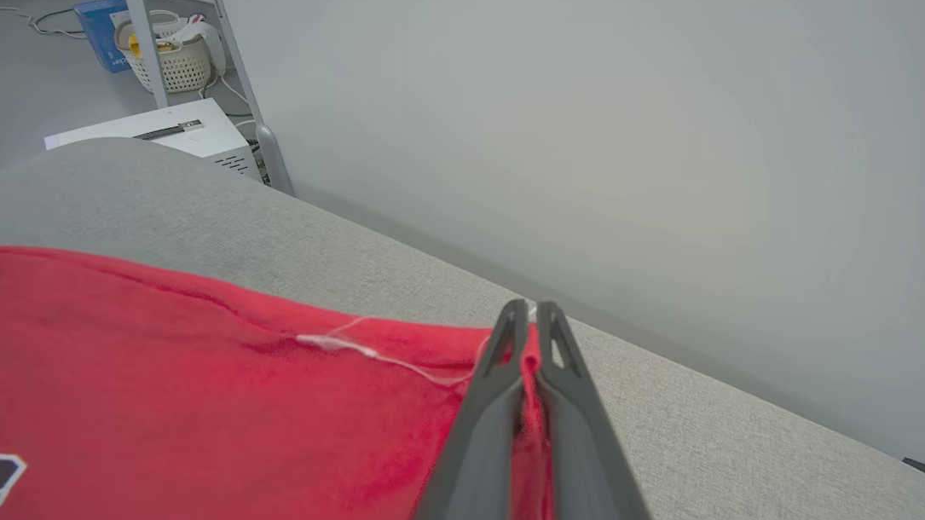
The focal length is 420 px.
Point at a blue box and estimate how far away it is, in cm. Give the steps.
Position in the image: (95, 12)
Opposite edges: (98, 0), (112, 71)
Apparent size = sqrt((112 - 98)**2 + (71 - 0)**2) = 72 px
Real size ~ 18.4 cm
Depth = focal length * real size / apparent size = 420 * 18.4 / 72 = 107.3 cm
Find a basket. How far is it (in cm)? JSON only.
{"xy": [186, 63], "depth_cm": 109.3}
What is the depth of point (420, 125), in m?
0.483
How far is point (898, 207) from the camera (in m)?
0.316
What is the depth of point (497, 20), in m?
0.369
